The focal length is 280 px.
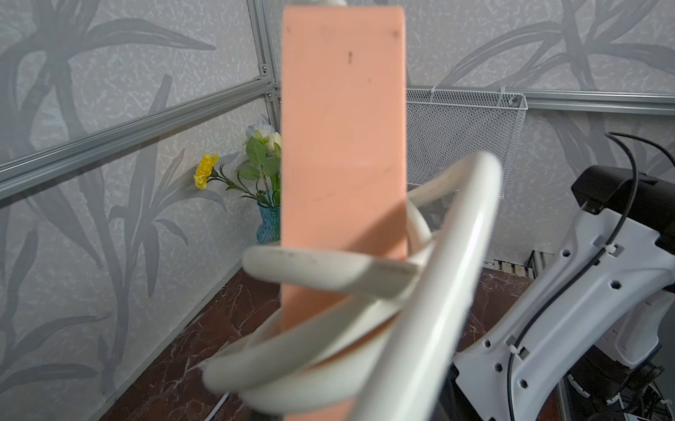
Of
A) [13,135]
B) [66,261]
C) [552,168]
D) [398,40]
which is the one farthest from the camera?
[552,168]

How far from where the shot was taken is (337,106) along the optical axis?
69 mm

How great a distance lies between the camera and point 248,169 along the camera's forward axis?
0.645 meters

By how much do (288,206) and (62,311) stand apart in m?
0.596

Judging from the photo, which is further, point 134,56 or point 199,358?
point 199,358

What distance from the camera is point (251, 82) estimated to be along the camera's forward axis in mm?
712

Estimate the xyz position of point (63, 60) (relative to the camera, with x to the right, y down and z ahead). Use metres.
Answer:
(-0.389, -0.202, 0.414)

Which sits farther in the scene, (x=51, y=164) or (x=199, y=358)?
(x=199, y=358)

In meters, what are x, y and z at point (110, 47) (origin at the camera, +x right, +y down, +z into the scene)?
(-0.362, -0.245, 0.461)

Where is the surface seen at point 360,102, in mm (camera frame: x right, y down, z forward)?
(6, -25, 69)

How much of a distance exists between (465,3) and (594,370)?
636 mm

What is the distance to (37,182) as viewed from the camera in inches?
14.91

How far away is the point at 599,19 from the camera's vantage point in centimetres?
46.7

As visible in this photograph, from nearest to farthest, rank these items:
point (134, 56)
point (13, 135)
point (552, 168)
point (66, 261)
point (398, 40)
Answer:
point (398, 40)
point (13, 135)
point (66, 261)
point (134, 56)
point (552, 168)

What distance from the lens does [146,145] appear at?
53.6cm

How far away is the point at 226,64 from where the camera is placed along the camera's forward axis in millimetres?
665

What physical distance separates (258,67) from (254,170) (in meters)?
0.293

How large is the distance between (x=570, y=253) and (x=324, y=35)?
0.876 feet

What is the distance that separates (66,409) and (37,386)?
2.71 inches

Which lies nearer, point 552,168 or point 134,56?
point 134,56

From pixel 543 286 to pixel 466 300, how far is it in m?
0.245

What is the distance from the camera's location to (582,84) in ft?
1.698

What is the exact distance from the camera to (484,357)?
24.8 cm
